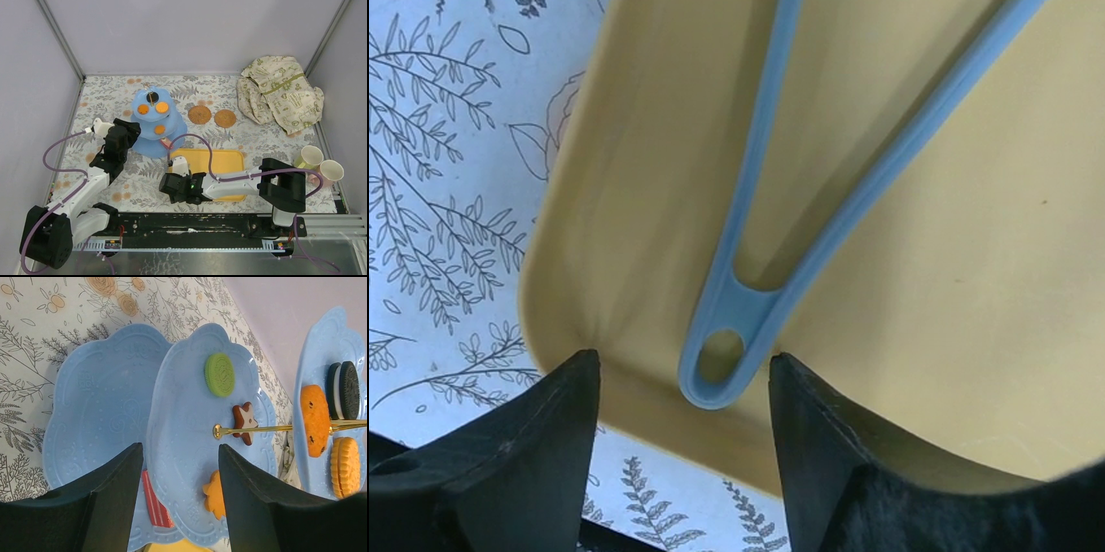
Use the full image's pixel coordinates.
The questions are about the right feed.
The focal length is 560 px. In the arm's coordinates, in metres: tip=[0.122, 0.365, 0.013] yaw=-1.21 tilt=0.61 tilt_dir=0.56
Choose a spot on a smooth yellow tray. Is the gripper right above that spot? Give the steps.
Smooth yellow tray: at (1038, 240)
Where the gripper would land: (687, 359)
Error right in the image ≈ 0.088 m
Error up in the image ≈ 0.034 m
Image right, in the arm's axes = (cos(yaw), sin(yaw)) = (cos(-1.21), sin(-1.21)) = (0.353, -0.936)
Image up, in the arm's axes = (-sin(yaw), cos(yaw)) = (0.936, 0.353)
Move = error right × image right + error up × image up = 0.088 × (0.353, -0.936) + 0.034 × (0.936, 0.353) = (0.063, -0.070) m
New position = tip + move = (0.122, 0.365) + (0.063, -0.070) = (0.185, 0.295) m
Length of the move = √(0.063² + (-0.070)²) = 0.094 m
Lined up (within 0.02 m)? 0.094 ≥ 0.02, so no
